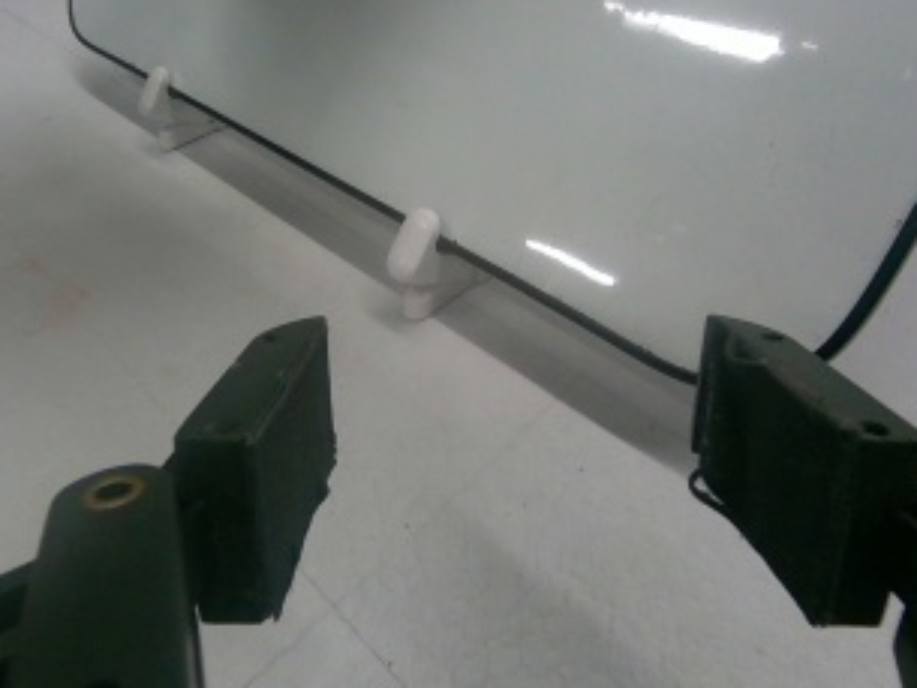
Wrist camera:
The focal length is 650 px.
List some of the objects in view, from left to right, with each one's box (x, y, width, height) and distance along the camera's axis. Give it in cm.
- white plastic holder: [138, 66, 84, 87]; 29.1 cm
- white plastic holder: [388, 210, 93, 111]; 19.6 cm

